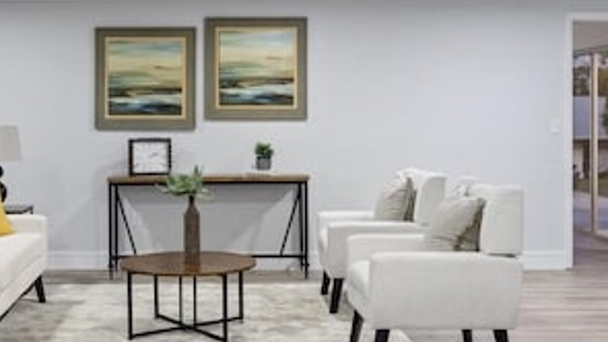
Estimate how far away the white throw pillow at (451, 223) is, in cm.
412.9
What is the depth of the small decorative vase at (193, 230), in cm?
482.4
